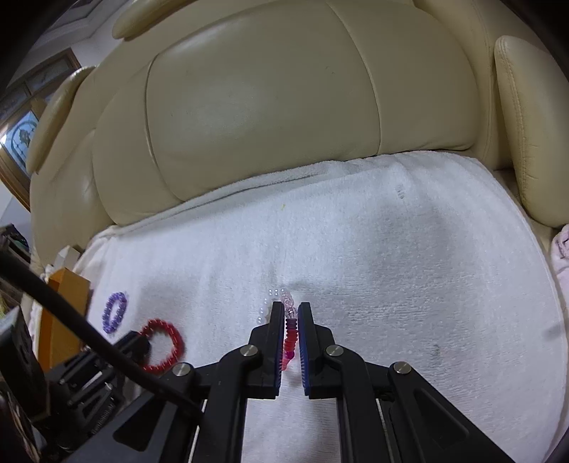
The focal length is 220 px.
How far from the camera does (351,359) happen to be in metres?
0.07

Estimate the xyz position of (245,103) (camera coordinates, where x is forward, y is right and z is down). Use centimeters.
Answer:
(19.5, -4.7, -16.1)

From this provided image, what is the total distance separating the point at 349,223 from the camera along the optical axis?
183mm

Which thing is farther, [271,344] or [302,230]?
[302,230]

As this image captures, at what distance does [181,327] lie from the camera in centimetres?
17.5

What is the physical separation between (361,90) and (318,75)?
0.05 m

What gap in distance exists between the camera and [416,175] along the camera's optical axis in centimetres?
19.1

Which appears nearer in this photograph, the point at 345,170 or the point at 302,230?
the point at 302,230

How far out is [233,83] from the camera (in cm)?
18.5

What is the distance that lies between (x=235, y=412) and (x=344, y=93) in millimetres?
264

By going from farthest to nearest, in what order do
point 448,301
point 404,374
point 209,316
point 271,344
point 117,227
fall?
point 117,227, point 209,316, point 448,301, point 271,344, point 404,374

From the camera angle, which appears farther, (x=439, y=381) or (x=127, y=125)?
(x=127, y=125)

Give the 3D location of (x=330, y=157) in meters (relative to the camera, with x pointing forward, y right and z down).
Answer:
(0.230, 0.048, -0.106)

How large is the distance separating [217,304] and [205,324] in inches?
0.83

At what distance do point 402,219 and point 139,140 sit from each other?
0.34m

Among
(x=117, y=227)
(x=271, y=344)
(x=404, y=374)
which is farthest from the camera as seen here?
(x=117, y=227)

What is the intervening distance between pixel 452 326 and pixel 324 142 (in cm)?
21.5

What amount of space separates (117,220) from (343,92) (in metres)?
0.43

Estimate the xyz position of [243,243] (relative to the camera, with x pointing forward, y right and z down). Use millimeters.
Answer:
(206, -43, -7)

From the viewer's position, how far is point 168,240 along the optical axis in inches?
9.83

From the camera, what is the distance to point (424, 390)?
0.05 meters

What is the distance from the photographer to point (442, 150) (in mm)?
215

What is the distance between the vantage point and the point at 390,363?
116 millimetres
